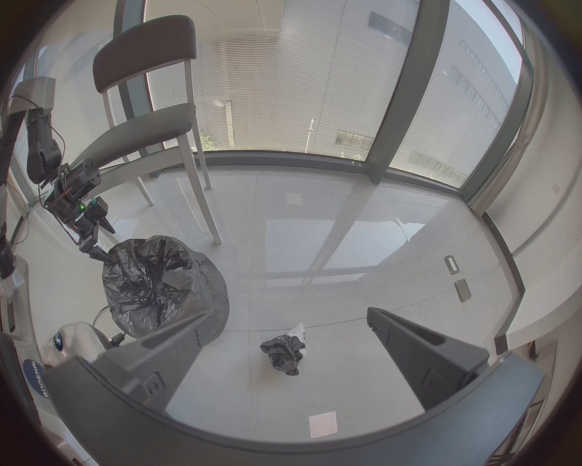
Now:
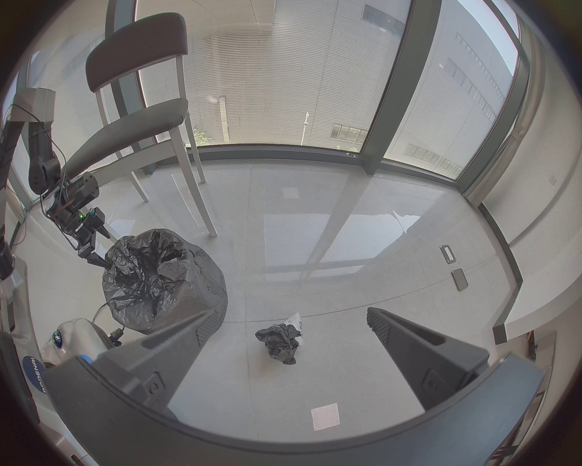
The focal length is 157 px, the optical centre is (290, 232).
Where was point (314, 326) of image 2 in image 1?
[317, 337]
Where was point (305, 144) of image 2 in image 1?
[310, 151]
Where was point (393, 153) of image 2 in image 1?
[397, 161]
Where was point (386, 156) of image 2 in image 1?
[391, 164]
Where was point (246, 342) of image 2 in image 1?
[248, 350]
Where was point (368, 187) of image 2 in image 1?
[373, 196]
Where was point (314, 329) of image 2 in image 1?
[317, 339]
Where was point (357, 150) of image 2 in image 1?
[363, 158]
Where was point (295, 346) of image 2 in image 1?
[299, 358]
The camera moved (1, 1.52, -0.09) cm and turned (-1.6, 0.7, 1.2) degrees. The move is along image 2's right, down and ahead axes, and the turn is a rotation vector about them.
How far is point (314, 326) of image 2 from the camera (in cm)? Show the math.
In image 1: (317, 337)
Lens distortion: too large to triangulate
Estimated depth ≈ 44.6 cm
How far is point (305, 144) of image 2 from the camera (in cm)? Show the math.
In image 1: (310, 151)
Lens distortion: too large to triangulate
Estimated depth ≈ 96.3 cm
